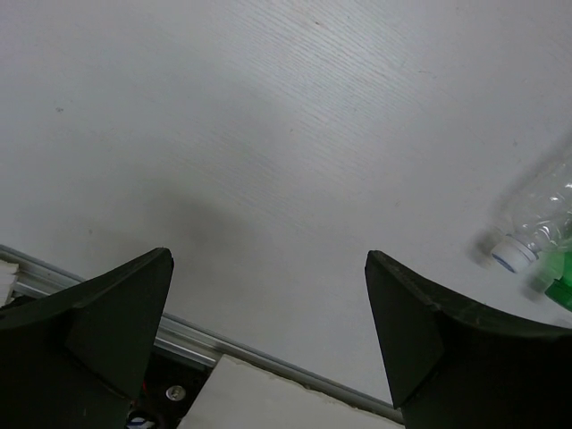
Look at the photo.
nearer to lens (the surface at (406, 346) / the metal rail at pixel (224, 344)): the surface at (406, 346)
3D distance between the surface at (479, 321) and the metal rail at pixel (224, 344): 32.0 cm
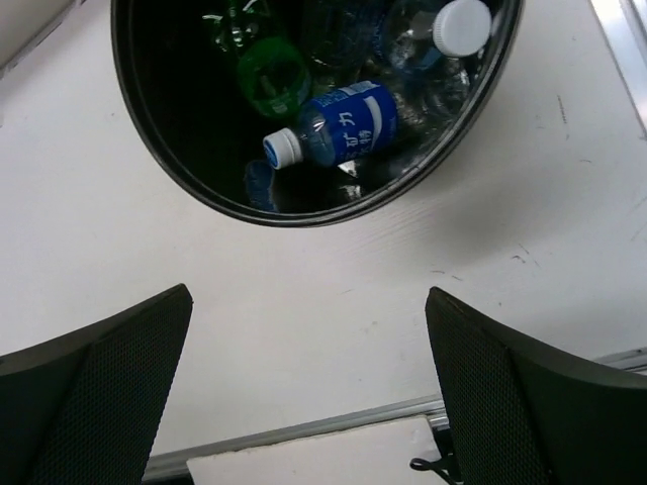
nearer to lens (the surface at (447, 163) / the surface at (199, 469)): the surface at (447, 163)
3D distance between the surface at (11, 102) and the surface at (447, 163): 72.7 cm
